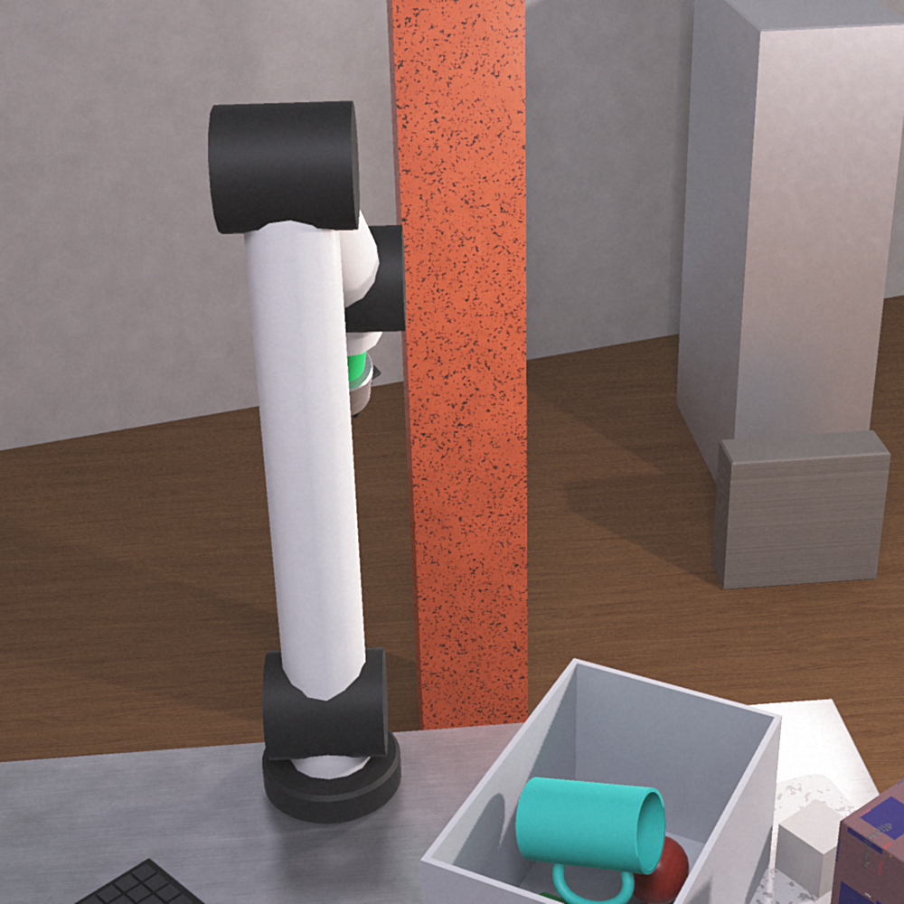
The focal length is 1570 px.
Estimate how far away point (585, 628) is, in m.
3.16
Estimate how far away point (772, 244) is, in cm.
325.6
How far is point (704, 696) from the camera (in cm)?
141.0
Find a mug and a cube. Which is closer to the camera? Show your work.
Mug: pixel (591, 830), depth ≈ 127.8 cm
Cube: pixel (809, 847), depth ≈ 140.8 cm
Depths: 127.8 < 140.8
Answer: mug
